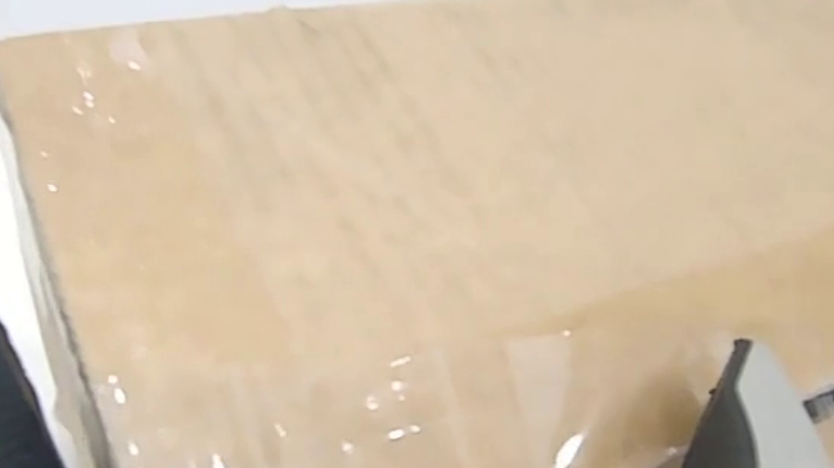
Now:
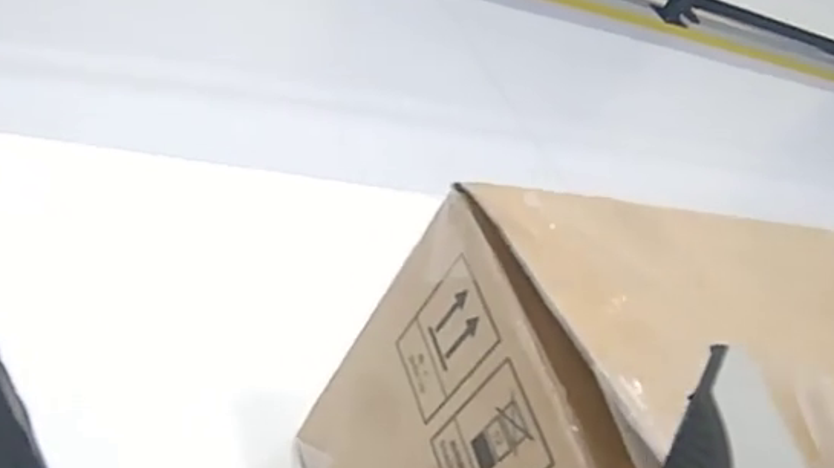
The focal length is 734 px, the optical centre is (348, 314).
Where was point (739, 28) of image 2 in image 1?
out of view
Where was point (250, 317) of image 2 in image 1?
out of view
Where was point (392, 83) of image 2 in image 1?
out of view
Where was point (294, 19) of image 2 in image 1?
out of view
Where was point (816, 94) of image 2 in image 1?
out of view
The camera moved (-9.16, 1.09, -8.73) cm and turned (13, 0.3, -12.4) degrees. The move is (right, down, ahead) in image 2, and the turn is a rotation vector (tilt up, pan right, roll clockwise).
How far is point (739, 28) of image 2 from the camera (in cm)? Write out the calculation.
In image 1: out of view, so can't triangulate
Depth: about 326.6 cm
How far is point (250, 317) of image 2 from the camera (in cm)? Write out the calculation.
In image 1: out of view, so can't triangulate
Depth: about 37.7 cm
